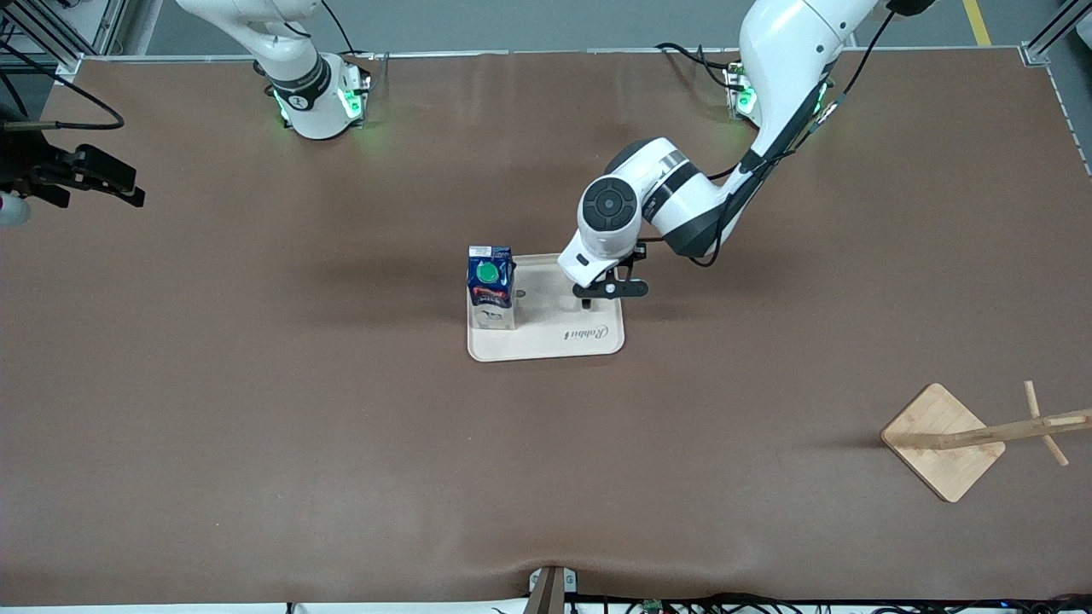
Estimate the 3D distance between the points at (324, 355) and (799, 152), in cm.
109.7
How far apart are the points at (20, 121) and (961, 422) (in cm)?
140.1
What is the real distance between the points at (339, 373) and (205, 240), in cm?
43.6
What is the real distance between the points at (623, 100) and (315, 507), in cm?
106.5
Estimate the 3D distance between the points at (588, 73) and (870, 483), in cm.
103.4
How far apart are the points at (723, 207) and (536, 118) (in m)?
0.693
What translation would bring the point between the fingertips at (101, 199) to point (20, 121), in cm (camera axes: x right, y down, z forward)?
3.0, -4.9, -13.4
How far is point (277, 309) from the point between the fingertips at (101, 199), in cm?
49.2
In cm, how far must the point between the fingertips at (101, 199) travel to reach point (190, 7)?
49.3
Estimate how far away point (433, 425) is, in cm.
105.5
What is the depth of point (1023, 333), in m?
1.096
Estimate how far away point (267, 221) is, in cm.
121.0
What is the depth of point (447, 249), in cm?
117.7
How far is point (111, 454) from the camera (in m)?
1.046
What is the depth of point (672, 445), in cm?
102.9
